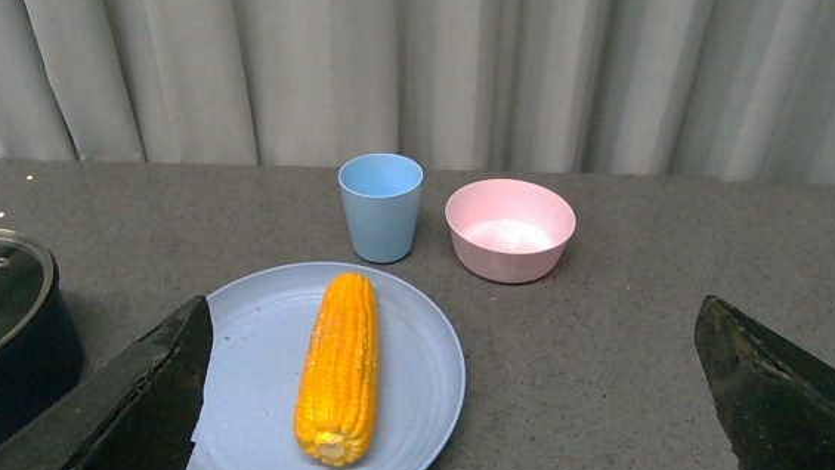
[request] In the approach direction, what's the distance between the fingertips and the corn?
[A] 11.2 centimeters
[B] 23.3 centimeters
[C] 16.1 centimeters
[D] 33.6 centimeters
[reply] C
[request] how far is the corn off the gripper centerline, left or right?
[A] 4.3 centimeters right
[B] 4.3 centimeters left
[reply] B
